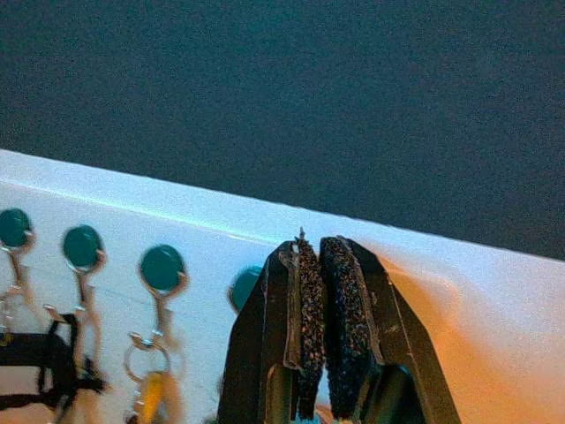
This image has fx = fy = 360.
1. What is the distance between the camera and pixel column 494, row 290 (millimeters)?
109 mm
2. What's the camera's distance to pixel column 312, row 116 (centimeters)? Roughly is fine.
12 cm
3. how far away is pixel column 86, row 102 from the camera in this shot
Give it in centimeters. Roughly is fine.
15 cm
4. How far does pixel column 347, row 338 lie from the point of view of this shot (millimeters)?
71 mm
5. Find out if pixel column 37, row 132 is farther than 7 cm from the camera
Yes
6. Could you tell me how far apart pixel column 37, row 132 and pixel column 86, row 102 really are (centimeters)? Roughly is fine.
3 cm
